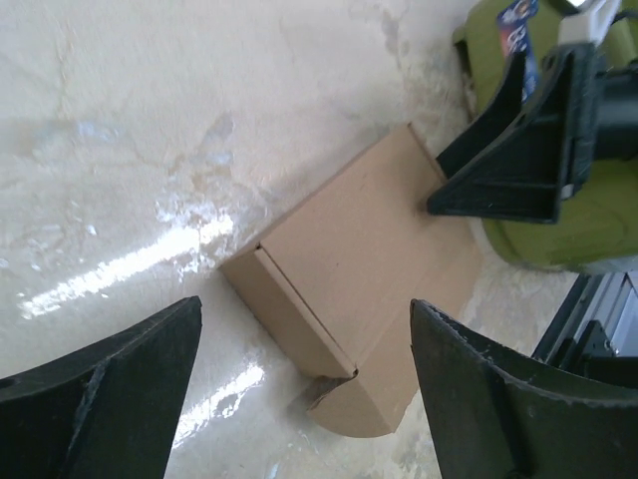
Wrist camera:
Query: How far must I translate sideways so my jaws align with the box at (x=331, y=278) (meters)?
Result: Right by 0.012m.
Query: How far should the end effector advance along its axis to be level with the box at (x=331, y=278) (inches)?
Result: 2.1in.
